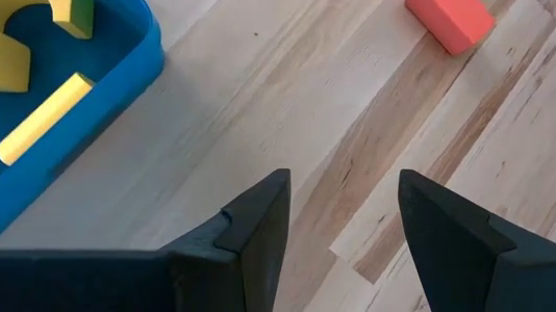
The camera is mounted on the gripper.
Operator: Will the fingertips go beyond the yellow block seen at (66, 97) if the gripper is pushed forward 5 cm?
1. Yes
2. No
Robot: 2
Operator: If the yellow block seen at (66, 97) were picked up and set down at the red-orange block seen at (444, 3), which way would it have moved across the image: left or right?
1. right
2. left
Robot: 1
Operator: From the red-orange block seen at (444, 3), is the yellow block seen at (66, 97) down or up in the frame?
1. up
2. down
Robot: 2
